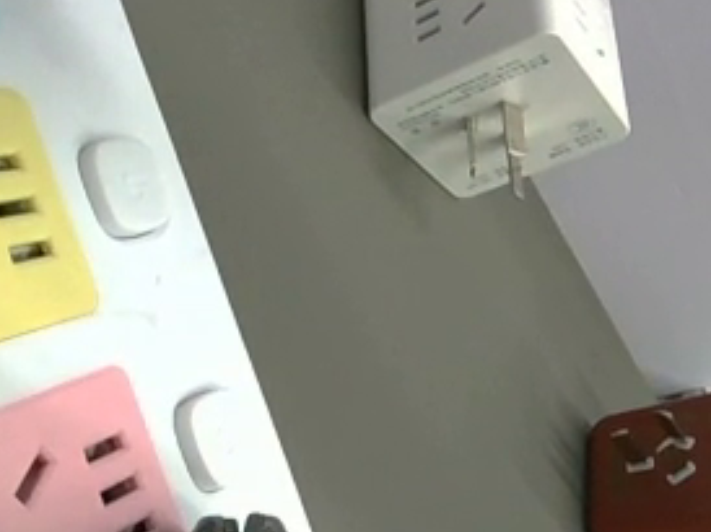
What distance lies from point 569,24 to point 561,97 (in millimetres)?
21

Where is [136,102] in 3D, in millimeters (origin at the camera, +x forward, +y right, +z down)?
(166, -36, -26)

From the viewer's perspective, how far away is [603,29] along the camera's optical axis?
0.324m

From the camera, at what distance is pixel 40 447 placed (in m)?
0.125

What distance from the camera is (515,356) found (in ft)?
1.170

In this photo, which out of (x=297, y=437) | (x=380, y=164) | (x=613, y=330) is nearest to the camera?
(x=297, y=437)

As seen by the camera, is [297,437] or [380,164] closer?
[297,437]

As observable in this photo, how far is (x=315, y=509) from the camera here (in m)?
0.226

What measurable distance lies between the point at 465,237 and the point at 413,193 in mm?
36

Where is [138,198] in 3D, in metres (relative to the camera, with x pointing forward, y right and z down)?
(0.156, -0.033, -0.010)

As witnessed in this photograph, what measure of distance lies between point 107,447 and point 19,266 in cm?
2.8

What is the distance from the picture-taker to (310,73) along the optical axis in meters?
0.286

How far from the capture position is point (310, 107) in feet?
0.919

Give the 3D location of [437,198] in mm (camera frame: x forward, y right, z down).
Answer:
(337, 25, -21)

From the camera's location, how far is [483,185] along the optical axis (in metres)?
0.342

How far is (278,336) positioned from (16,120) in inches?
4.12

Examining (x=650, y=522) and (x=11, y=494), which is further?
(x=650, y=522)

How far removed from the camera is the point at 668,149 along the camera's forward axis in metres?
0.473

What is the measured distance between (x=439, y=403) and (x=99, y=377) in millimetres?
170

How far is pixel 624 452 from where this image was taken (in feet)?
1.222

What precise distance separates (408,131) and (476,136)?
0.066 ft

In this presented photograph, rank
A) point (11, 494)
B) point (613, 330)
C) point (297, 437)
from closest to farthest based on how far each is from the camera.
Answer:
1. point (11, 494)
2. point (297, 437)
3. point (613, 330)

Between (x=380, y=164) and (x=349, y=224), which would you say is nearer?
(x=349, y=224)
